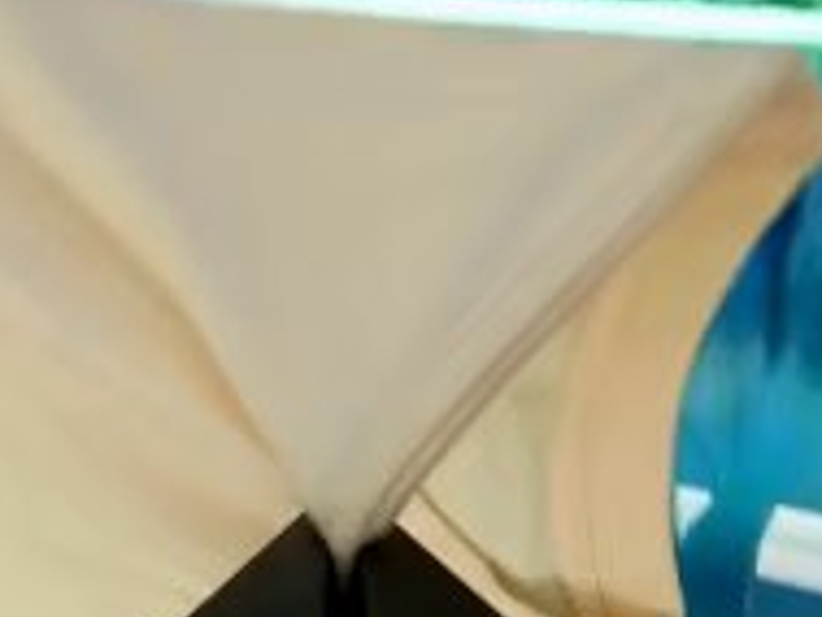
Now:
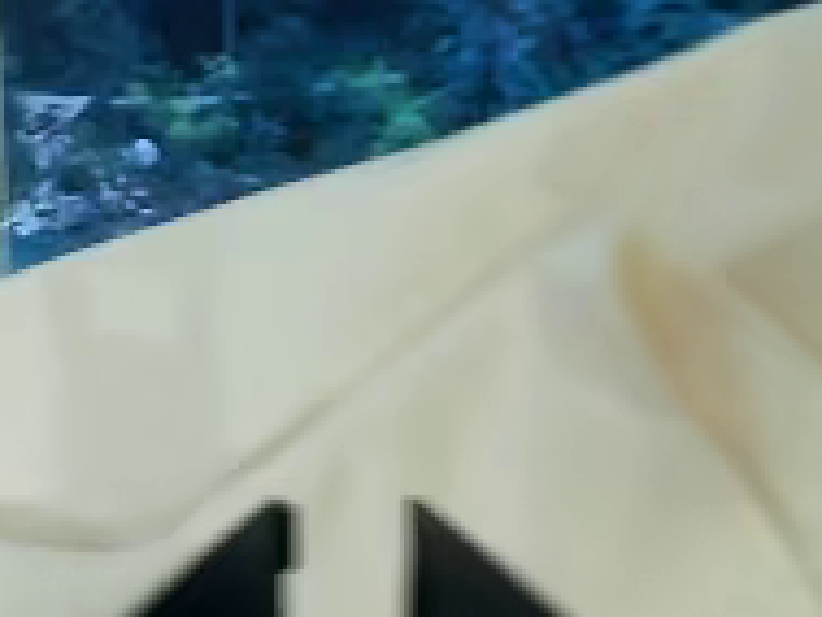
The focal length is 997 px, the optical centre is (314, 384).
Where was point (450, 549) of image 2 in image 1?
on the gripper
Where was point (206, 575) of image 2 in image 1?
on the gripper
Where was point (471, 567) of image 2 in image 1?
on the gripper
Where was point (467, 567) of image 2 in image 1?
on the gripper
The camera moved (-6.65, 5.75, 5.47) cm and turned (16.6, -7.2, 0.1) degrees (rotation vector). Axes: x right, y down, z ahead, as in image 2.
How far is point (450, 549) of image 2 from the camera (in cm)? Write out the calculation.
Same point in image 1: it moves with the camera, so can't triangulate
Depth by eye: about 14.7 cm
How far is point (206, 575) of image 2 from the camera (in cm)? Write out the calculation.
Same point in image 1: it moves with the camera, so can't triangulate
Depth by eye: about 13.5 cm
